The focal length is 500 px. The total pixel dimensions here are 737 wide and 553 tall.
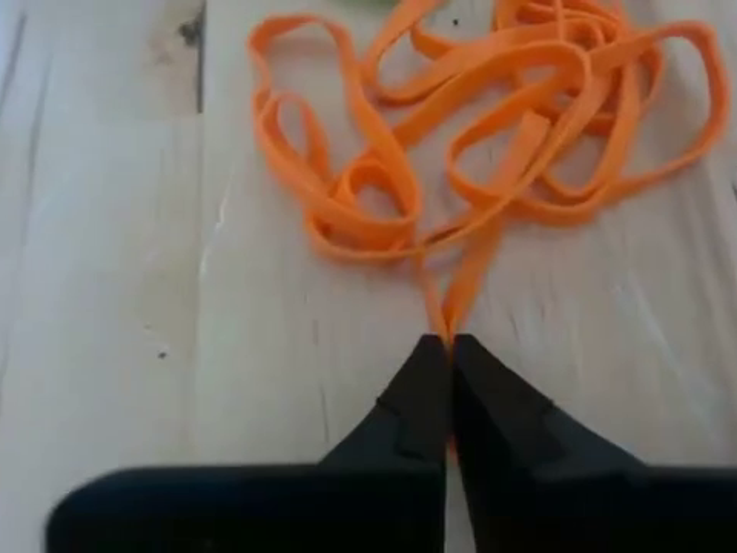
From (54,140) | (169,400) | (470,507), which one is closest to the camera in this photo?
(470,507)

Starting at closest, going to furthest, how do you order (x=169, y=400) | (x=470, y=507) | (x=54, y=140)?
(x=470, y=507), (x=169, y=400), (x=54, y=140)

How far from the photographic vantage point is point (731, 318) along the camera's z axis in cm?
10.3

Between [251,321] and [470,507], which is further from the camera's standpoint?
[251,321]

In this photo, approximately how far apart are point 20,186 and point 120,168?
0.082 feet

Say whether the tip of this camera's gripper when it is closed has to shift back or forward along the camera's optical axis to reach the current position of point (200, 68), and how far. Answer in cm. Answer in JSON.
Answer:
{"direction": "forward", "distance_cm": 2.8}

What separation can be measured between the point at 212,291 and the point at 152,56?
2.74 inches

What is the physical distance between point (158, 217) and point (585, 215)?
0.10 meters

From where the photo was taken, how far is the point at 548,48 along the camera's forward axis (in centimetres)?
11.4

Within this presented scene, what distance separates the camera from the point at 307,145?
0.405 feet

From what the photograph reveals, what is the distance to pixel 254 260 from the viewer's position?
0.12 meters

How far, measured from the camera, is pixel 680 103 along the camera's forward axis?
0.12m

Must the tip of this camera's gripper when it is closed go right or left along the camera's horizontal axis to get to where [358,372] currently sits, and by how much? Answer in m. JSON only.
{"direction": "left", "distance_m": 0.022}

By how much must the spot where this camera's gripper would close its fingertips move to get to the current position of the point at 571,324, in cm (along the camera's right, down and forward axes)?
(2.5, -0.7, -0.1)

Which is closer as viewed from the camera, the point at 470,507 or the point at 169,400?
the point at 470,507

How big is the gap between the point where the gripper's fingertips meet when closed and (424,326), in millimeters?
10

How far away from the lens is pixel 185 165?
0.13 meters

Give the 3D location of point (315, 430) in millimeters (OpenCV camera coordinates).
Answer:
(-11, 33, 107)

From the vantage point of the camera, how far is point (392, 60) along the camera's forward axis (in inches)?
5.10

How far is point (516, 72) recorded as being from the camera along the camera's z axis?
12.0 centimetres

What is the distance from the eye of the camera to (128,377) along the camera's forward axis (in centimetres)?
11.4

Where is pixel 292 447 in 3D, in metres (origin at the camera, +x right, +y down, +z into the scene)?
(-0.016, 0.036, 0.106)

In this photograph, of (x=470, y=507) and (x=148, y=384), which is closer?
(x=470, y=507)

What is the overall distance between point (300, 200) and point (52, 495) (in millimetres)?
80

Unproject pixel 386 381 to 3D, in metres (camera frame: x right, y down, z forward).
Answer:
(0.004, 0.023, 0.108)

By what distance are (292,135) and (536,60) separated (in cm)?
6.2

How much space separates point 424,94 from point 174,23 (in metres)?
0.07
